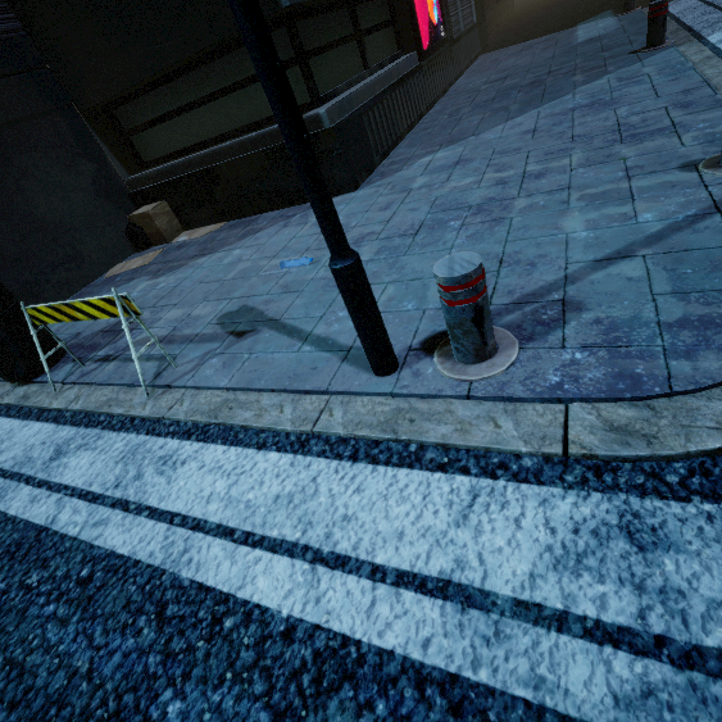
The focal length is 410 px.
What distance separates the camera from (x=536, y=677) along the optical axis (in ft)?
3.88

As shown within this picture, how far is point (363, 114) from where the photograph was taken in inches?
224

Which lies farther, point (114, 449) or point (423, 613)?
point (114, 449)

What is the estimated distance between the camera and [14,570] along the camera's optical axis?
2225mm

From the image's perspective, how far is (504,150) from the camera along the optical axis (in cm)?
474

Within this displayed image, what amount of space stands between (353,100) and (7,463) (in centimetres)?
556

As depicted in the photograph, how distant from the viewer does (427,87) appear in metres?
8.06

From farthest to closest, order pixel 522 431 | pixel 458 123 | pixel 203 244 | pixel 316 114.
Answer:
pixel 458 123 → pixel 203 244 → pixel 316 114 → pixel 522 431

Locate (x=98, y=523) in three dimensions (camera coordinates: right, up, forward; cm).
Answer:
(-146, -90, 228)

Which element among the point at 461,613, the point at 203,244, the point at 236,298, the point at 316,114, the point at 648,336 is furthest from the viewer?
the point at 203,244

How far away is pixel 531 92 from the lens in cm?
648

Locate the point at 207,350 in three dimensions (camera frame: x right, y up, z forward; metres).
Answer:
(-1.25, 0.08, 3.34)

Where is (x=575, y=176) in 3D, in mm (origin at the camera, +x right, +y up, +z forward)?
(1872, 1617, 3575)

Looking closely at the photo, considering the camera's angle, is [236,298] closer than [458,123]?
Yes

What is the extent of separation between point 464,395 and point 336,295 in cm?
163

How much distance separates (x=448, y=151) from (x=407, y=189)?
1.17 meters

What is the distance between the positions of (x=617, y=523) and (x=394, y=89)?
7.21 metres

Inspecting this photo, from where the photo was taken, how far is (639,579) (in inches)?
50.4

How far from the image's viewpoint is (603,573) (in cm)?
132

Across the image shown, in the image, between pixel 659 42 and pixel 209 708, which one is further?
pixel 659 42

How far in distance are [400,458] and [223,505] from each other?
93 centimetres

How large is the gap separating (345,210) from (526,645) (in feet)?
15.2

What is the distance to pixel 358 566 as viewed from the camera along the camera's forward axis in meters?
1.61
